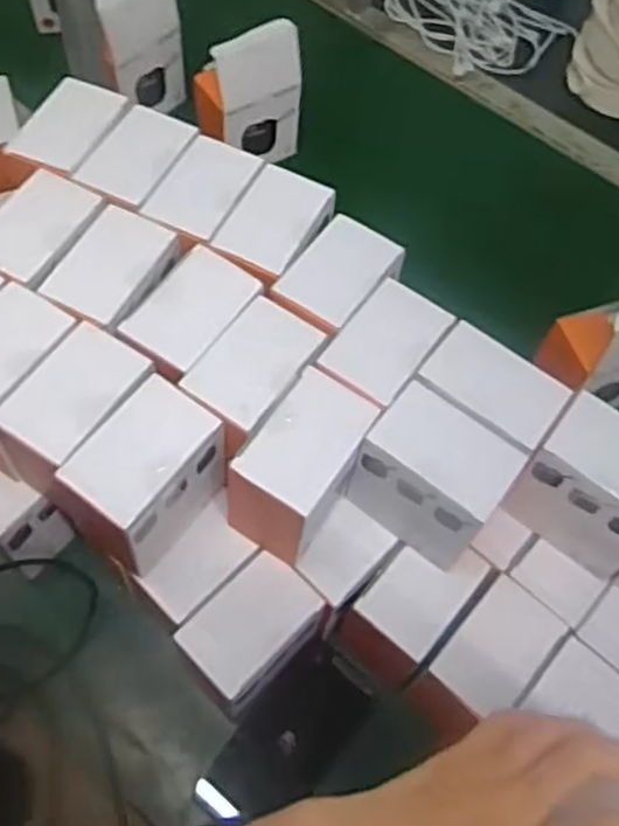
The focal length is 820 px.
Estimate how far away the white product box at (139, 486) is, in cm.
58.0
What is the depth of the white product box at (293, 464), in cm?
59.2
